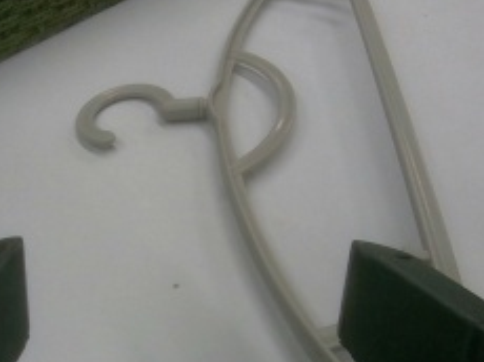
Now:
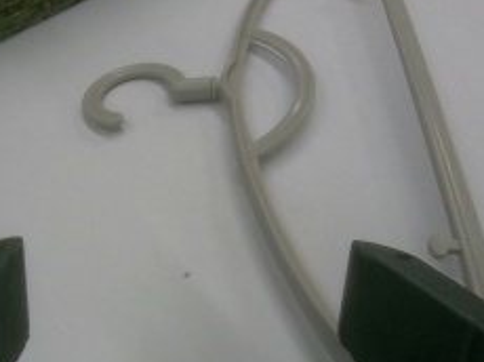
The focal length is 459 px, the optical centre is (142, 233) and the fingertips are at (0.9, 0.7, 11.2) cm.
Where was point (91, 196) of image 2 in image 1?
[84, 211]
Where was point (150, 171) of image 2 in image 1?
[141, 187]
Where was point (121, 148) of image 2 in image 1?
[113, 165]
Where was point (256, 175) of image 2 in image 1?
[240, 191]
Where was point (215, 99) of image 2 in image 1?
[202, 119]
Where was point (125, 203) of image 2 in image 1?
[117, 217]
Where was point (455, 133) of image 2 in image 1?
[426, 150]
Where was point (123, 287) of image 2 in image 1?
[115, 297]
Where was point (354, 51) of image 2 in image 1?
[332, 72]
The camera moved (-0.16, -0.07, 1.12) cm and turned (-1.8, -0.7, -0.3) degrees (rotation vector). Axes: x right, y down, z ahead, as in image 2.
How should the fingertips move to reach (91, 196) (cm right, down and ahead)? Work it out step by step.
In image 1: (84, 211)
Lens distortion: small
With the camera's turn undone = (84, 211) rotated by (1.8, 0.7, 0.3) degrees = (90, 196)
Parallax in x = 90 - 91 = -1 px, too small to triangulate
Depth ≈ 24.0 cm
Right of the camera = (x - centre x) × depth / focal length = (91 - 142) × 24.0 / 459 = -2.7 cm
Down from the camera = (y - centre y) × depth / focal length = (196 - 233) × 24.0 / 459 = -1.9 cm
Offset = (right, down, depth) - fingertips = (-2.7, -1.9, 24.0) - (0.9, 0.7, 11.2) = (-3.6, -2.6, 12.8) cm
Would closing now pinch that exact spot? no
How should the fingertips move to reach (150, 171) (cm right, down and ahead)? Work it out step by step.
In image 1: (141, 187)
Lens distortion: small
With the camera's turn undone = (141, 187) rotated by (1.8, 0.7, 0.3) degrees = (147, 172)
Parallax in x = 147 - 150 = -3 px, too small to triangulate
Depth ≈ 24.5 cm
Right of the camera = (x - centre x) × depth / focal length = (150 - 142) × 24.5 / 459 = 0.4 cm
Down from the camera = (y - centre y) × depth / focal length = (171 - 233) × 24.5 / 459 = -3.3 cm
Offset = (right, down, depth) - fingertips = (0.4, -3.3, 24.5) - (0.9, 0.7, 11.2) = (-0.5, -4.0, 13.3) cm
Would closing now pinch that exact spot? no
